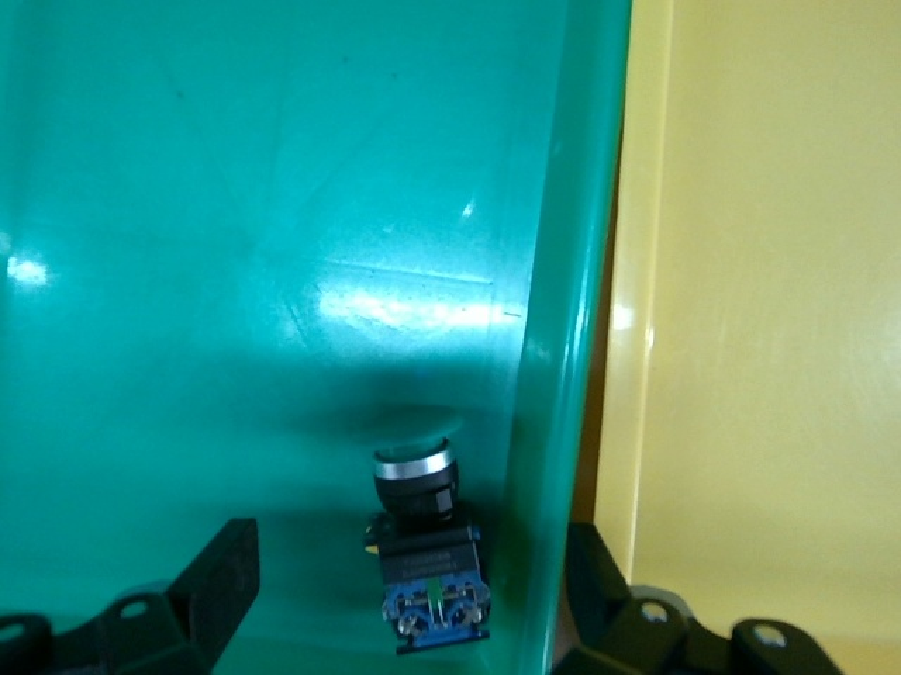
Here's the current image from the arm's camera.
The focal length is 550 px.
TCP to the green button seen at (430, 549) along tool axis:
17 mm
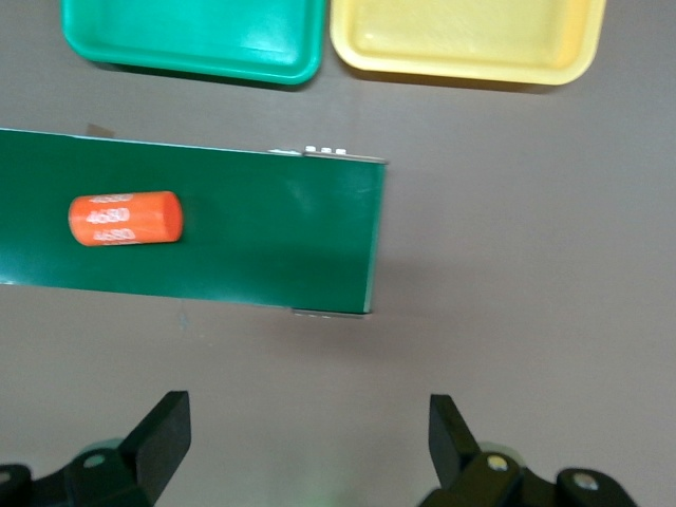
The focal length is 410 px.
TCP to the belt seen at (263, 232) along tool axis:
240 mm
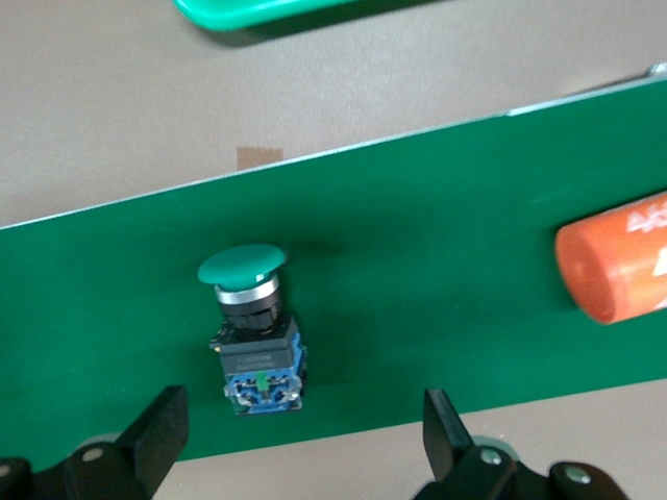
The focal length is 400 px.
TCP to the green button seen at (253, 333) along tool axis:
20 mm
